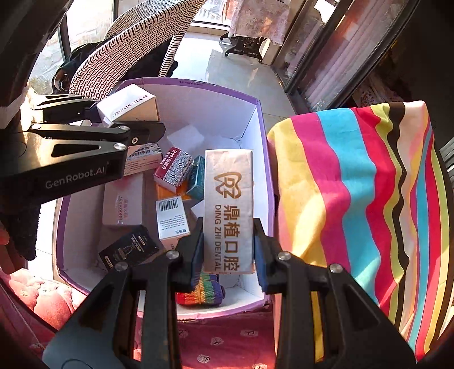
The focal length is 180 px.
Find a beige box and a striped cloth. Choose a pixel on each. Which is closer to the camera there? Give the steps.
Beige box: pixel (227, 197), depth ≈ 10.4 cm
Striped cloth: pixel (366, 201), depth ≈ 15.1 cm
Depths: 10.4 < 15.1
Answer: beige box
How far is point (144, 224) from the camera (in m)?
0.195
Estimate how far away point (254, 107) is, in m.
0.271
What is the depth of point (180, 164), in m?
0.225
